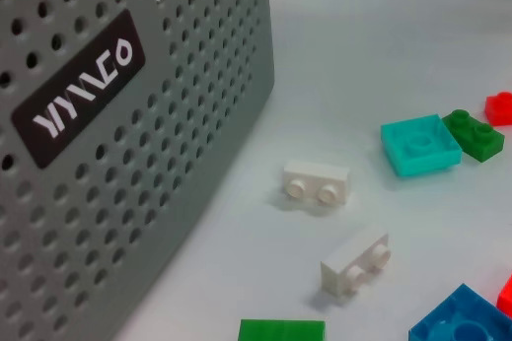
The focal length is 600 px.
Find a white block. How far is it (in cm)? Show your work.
Location: (365, 252)
Opposite edges: (323, 288), (387, 236)
Span in the image = √((387 - 323)² + (288 - 236)²) = 82 px
Actual span ≈ 3.5 cm
Distance = focal length × actual span / span in the image = 600 × 3.5 / 82 = 25.6 cm
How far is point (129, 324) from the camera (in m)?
0.245
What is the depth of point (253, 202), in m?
0.294
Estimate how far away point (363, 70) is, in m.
0.376
